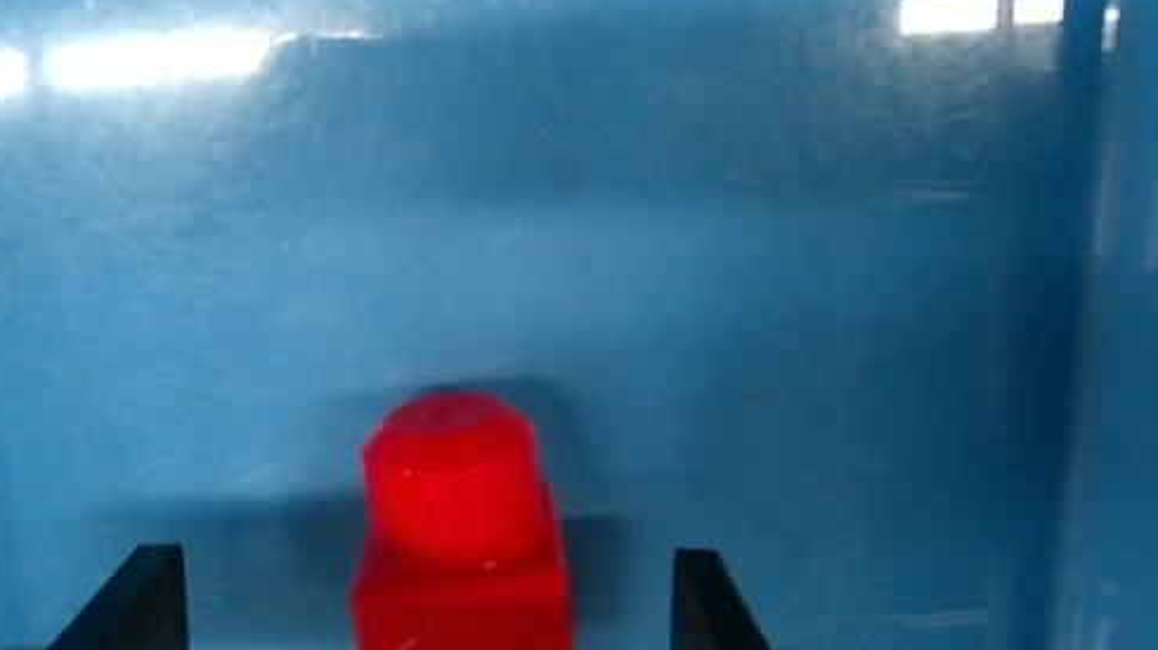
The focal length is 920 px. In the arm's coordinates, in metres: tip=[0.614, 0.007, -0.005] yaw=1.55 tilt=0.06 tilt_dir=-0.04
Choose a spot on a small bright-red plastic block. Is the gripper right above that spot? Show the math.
Small bright-red plastic block: pixel (466, 646)
Going straight down, the gripper lands at: (427, 611)
Gap right in the image: about 0.009 m
Gap up in the image: about 0.013 m (as if seen from straight overhead; perspective puts the point's pixel below the landing spot)
Image right, in the arm's axes = (cos(yaw), sin(yaw)) = (cos(1.55), sin(1.55)) = (0.021, 1.000)
Image up, in the arm's axes = (-sin(yaw), cos(yaw)) = (-1.000, 0.021)
Move = gap right * image right + gap up * image up = 0.009 * (0.021, 1.000) + 0.013 * (-1.000, 0.021) = (-0.013, 0.009) m
Target = tip + move = (0.614, 0.007) + (-0.013, 0.009) = (0.601, 0.016) m
Distance to move = sqrt((-0.013)^2 + 0.009^2) = 0.016 m
Lined up (within 0.02 m)? 0.016 < 0.02, so yes
